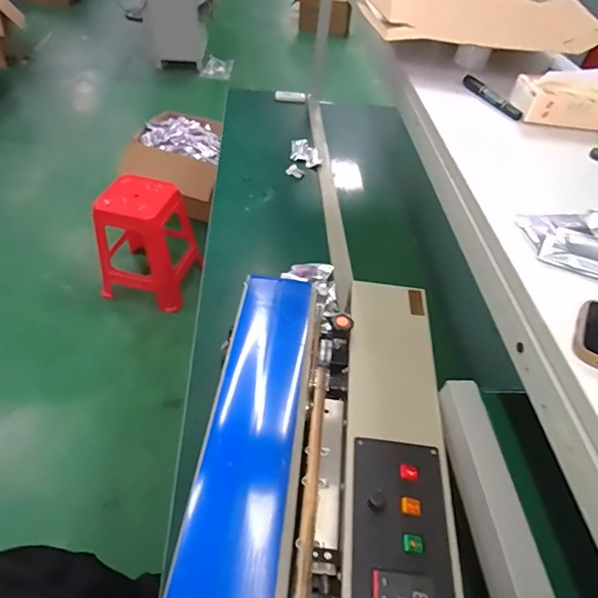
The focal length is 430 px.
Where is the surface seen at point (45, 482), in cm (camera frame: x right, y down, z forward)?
(-88.3, 63.9, 149.9)

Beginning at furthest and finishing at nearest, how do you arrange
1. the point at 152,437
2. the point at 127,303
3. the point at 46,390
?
the point at 127,303
the point at 46,390
the point at 152,437

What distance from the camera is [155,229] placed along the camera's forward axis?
176.2cm

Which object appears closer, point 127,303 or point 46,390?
point 46,390

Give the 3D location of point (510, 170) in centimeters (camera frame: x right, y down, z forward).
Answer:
(28.4, -17.3, 58.0)

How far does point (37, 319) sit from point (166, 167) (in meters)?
0.948

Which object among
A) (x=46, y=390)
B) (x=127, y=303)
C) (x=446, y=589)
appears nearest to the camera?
(x=446, y=589)

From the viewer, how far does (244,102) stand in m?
1.759

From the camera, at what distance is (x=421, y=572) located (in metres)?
0.474

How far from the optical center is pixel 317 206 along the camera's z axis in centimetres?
133.6

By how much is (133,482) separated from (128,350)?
578 mm

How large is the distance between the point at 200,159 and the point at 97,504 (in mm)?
1573

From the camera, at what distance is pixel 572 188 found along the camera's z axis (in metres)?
0.565

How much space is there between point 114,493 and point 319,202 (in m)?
1.204

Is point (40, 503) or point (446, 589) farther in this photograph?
point (40, 503)

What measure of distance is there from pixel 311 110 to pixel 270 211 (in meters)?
0.705

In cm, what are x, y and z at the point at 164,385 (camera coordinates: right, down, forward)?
(-52.9, 34.1, 169.4)

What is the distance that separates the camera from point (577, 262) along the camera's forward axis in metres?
0.446

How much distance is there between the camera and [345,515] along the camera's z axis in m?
0.516

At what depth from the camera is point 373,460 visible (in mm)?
558

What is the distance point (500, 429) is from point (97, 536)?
4.484 feet

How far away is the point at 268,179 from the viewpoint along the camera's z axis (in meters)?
1.420

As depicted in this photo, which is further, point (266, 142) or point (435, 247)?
point (266, 142)
